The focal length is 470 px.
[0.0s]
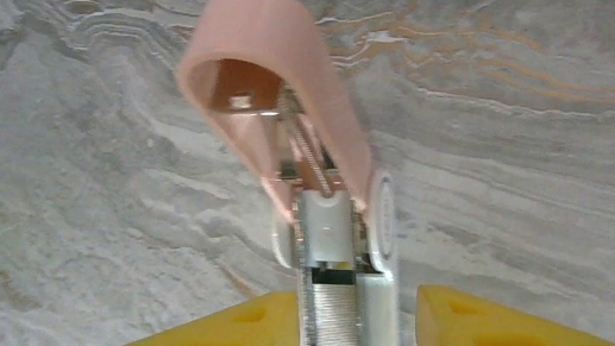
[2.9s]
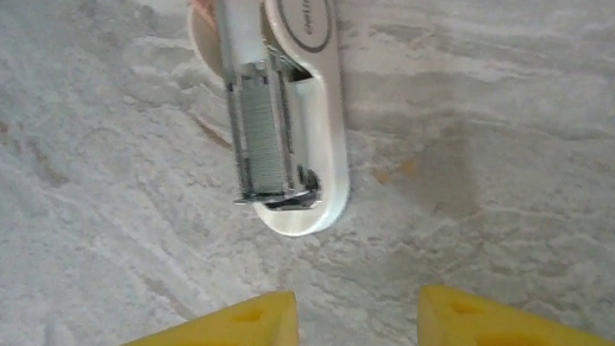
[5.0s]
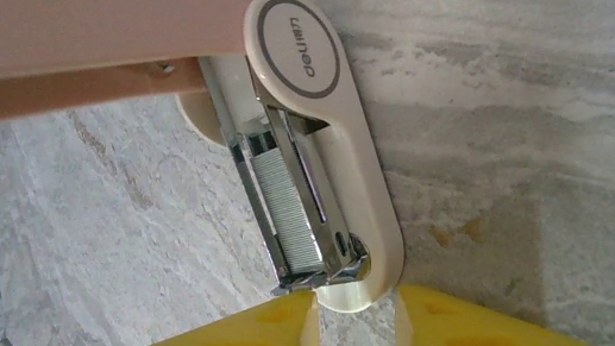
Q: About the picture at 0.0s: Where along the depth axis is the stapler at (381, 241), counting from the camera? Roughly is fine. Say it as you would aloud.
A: twelve centimetres
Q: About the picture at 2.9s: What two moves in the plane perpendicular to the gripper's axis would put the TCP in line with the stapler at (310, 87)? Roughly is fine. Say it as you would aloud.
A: left: one centimetre; up: three centimetres
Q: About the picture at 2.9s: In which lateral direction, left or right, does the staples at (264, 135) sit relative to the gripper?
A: left
